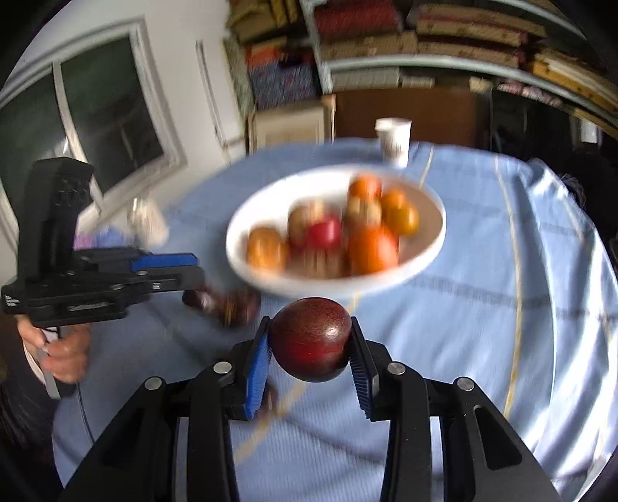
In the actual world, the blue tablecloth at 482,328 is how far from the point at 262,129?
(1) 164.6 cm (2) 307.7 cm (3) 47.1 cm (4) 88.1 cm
1
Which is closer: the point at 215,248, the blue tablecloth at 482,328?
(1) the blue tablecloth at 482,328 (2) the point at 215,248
1
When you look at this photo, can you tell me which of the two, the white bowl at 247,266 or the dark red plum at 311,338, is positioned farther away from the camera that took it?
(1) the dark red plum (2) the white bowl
2
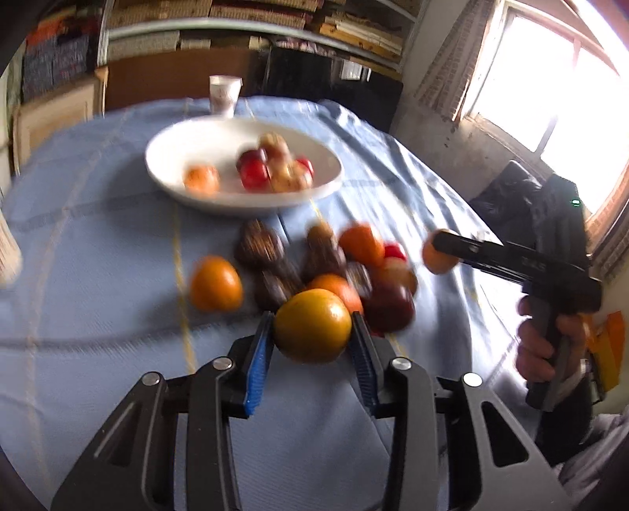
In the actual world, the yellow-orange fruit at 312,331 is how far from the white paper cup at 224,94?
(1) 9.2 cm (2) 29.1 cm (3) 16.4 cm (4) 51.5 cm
4
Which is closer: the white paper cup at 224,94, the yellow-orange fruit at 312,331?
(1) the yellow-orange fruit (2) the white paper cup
1
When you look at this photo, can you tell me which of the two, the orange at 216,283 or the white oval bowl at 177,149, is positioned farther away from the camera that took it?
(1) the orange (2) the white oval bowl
2
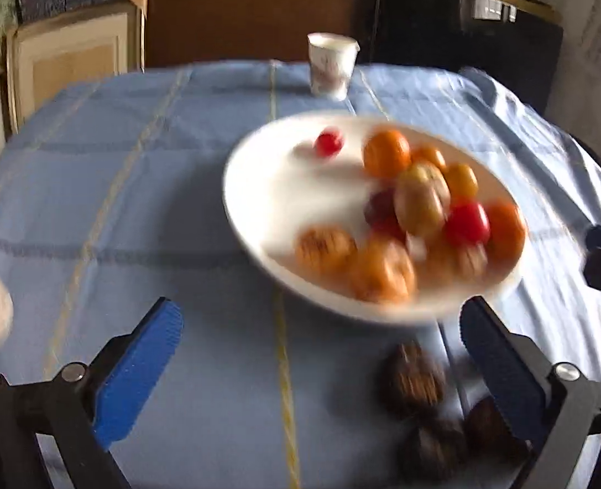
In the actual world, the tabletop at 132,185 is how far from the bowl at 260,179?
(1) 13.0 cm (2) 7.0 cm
1
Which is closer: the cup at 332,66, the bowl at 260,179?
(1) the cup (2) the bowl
2
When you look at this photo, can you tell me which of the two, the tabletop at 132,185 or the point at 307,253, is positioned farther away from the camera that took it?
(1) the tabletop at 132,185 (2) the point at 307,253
1
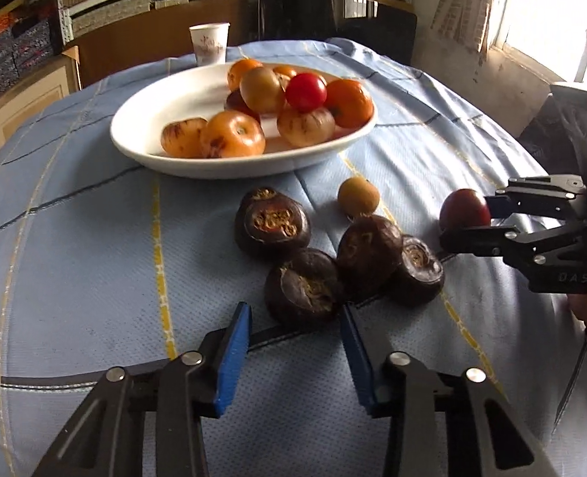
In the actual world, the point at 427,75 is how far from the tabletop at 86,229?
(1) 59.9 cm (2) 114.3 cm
1
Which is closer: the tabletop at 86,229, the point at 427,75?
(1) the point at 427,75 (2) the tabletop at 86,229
2
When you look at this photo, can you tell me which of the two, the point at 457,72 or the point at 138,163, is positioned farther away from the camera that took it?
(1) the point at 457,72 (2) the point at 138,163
1
